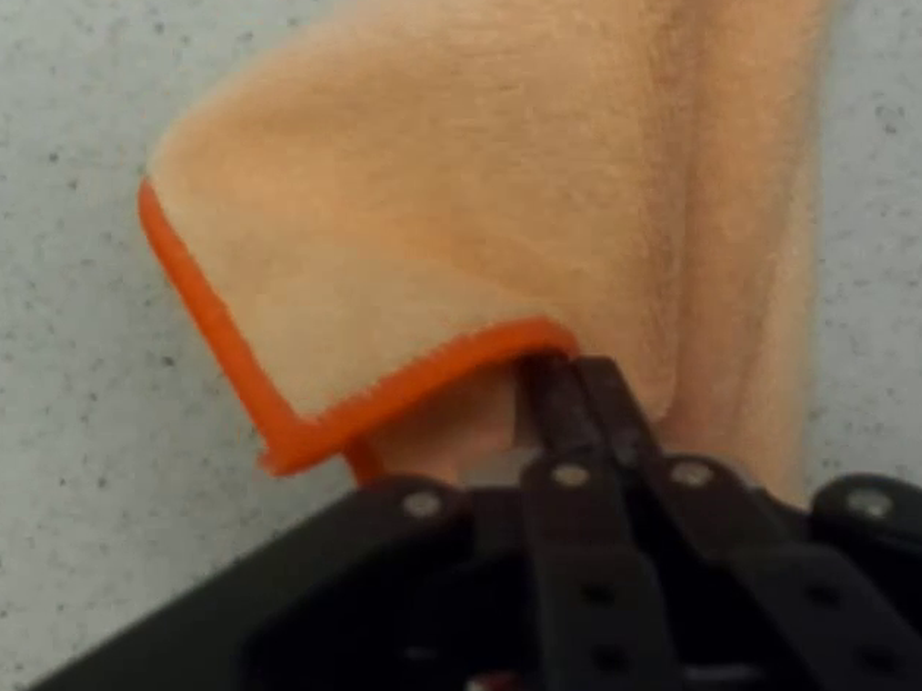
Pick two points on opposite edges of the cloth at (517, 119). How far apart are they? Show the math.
True size: about 11.6 cm
Opposite edges: (192, 110), (814, 129)
Size in pixels = sqrt((814 - 192)^2 + (129 - 110)^2) = 622 px
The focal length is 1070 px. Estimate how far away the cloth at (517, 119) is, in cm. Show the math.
Distance from the camera = focal length * true size / size in pixels = 1070 * 11.6 / 622 = 20.0 cm
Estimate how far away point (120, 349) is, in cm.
23.1
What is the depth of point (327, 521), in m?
0.117
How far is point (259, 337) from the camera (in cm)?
18.7
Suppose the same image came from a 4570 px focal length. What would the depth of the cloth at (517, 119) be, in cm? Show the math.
Distance from the camera = focal length * true size / size in pixels = 4570 * 11.6 / 622 = 85.2 cm
